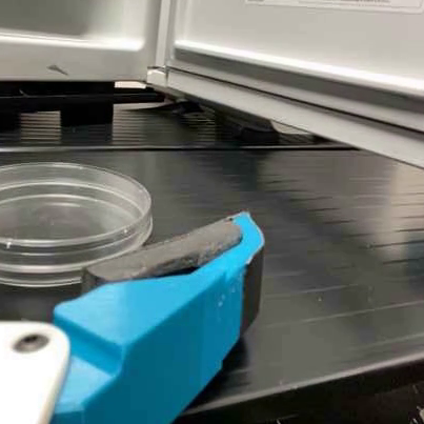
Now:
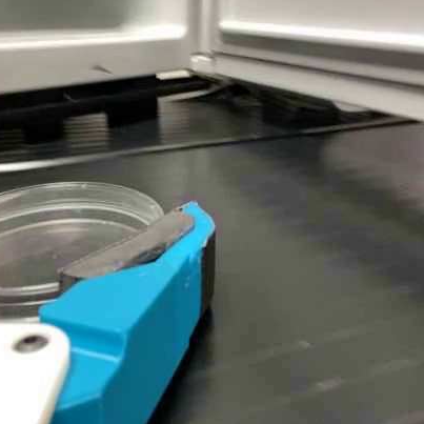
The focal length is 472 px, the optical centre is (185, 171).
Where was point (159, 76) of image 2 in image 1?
[115, 84]
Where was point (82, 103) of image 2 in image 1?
[39, 99]
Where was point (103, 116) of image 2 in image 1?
[58, 114]
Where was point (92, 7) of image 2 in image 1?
[57, 14]
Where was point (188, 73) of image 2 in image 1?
[143, 84]
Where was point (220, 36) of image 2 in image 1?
[175, 53]
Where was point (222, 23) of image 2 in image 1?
[178, 41]
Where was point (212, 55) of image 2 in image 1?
[166, 70]
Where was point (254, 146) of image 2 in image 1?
[197, 154]
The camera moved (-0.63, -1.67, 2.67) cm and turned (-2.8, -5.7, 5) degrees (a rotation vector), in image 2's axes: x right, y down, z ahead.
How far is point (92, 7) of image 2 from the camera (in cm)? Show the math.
Same point in image 1: (57, 14)
Lens distortion: small
Without the rotation = (57, 14) rotated by (2.8, 5.7, -5) degrees = (90, 2)
Parallax in y = 2 - 7 = -5 px, too small to triangulate
Depth by eye ~ 56.9 cm
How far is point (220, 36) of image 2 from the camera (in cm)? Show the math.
Same point in image 1: (175, 53)
Lens distortion: small
Without the rotation = (175, 53) rotated by (2.8, 5.7, -5) degrees = (211, 27)
Parallax in x = 211 - 220 = -9 px, too small to triangulate
Depth by eye ~ 43.6 cm
